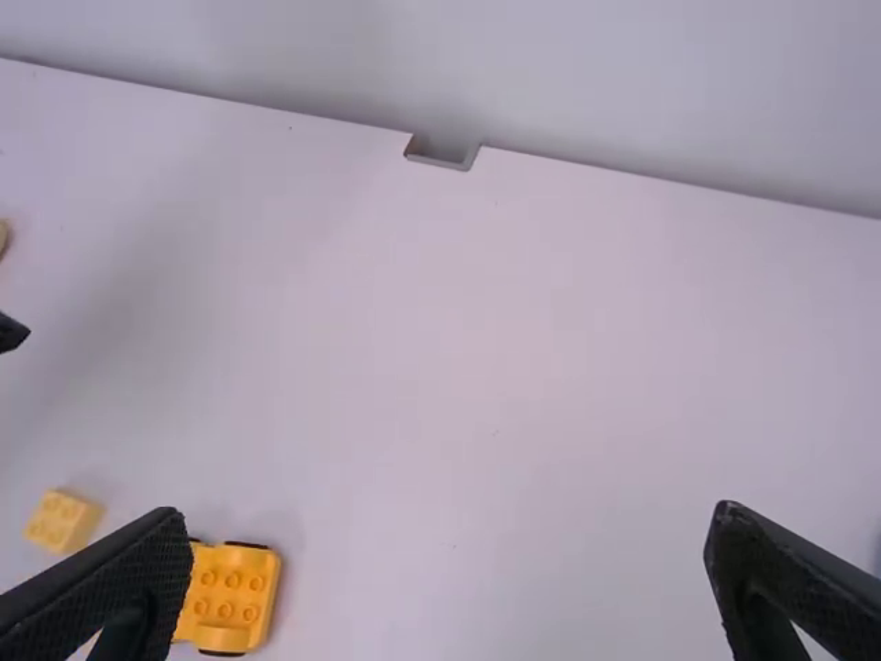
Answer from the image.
How much farther forward along the approach axis is the block at (x=65, y=519) than the fingertips? -> 19.6 cm
How far is the block at (x=65, y=519) displaced sideways from the gripper fingers? -> left: 25.3 cm
